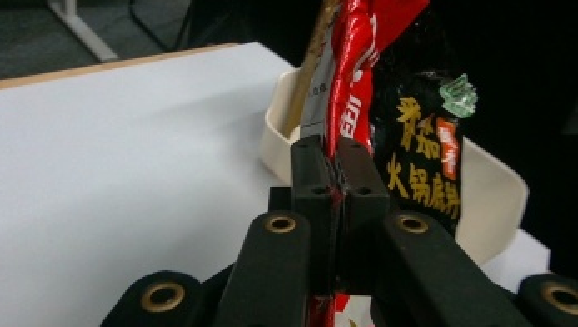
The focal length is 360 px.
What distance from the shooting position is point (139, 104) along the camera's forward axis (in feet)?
1.237

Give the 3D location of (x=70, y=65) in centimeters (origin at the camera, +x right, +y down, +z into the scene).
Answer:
(-84.1, -37.6, 138.3)

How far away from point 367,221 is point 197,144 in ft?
1.003

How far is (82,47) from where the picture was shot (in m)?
1.487

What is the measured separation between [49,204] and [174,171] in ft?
0.322

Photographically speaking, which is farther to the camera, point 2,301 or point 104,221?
point 104,221

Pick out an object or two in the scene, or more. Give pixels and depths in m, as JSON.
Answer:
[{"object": "packet", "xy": [403, 112], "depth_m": 0.137}]

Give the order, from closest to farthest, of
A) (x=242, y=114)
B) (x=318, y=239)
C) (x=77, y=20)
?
(x=318, y=239) < (x=242, y=114) < (x=77, y=20)

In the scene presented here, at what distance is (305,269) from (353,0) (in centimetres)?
8.6

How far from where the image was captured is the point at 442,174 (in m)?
0.147

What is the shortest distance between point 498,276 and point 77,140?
1.415 ft

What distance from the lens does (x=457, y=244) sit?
0.221 ft

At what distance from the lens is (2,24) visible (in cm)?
141.2

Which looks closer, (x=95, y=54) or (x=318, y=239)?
(x=318, y=239)

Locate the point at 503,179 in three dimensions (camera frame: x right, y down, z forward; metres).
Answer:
(0.211, 0.016, 0.353)

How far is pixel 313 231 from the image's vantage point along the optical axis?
0.264 ft

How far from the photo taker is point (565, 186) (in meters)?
0.640

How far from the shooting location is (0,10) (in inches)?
57.95
